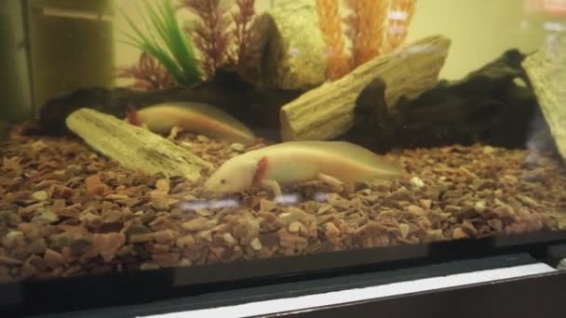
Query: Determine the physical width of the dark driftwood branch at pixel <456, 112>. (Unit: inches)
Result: 3.2 inches or so.
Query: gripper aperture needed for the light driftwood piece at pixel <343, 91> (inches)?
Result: The light driftwood piece at pixel <343, 91>: about 2.3 inches.
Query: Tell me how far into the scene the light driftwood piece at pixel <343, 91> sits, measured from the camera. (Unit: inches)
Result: I'd estimate 29.8 inches.
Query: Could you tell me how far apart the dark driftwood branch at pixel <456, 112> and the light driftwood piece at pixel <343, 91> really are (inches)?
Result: Around 7.6 inches.
